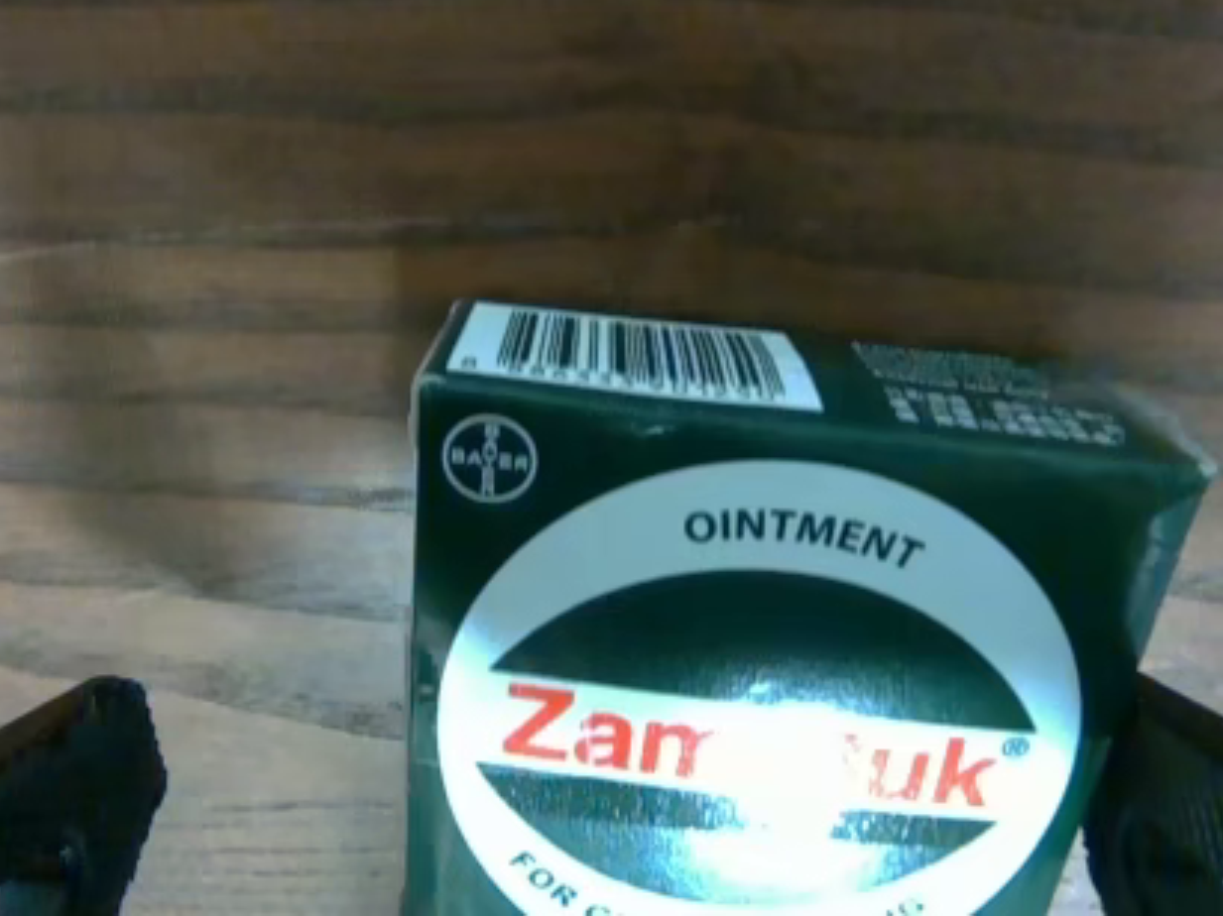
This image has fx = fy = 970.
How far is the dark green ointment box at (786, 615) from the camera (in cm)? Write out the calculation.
True size ~ 6.0 cm
Edges: (414, 608), (1149, 622)
Apparent size = sqrt((1149 - 414)**2 + (622 - 608)**2) = 735 px
Depth = focal length * true size / apparent size = 970 * 6.0 / 735 = 7.9 cm
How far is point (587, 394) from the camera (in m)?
0.07
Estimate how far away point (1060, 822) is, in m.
0.08
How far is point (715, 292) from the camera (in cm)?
9.6
